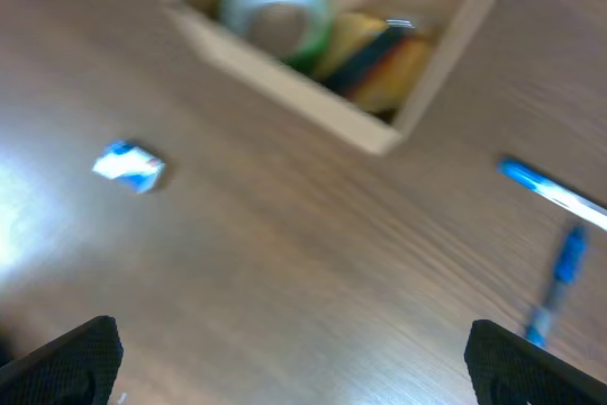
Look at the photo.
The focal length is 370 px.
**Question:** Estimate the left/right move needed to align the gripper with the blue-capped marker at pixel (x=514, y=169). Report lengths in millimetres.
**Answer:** 198 mm right.

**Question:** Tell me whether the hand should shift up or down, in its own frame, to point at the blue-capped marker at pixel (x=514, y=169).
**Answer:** Down.

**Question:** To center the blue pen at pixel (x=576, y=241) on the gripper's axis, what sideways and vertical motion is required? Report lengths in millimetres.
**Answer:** 255 mm right, 98 mm down.

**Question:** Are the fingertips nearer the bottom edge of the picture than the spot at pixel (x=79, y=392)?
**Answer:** No.

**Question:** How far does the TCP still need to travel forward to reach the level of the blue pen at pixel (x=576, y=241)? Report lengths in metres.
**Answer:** 0.214 m.

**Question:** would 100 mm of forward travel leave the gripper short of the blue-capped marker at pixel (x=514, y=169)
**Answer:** Yes.

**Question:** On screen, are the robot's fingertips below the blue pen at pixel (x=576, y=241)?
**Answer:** Yes.

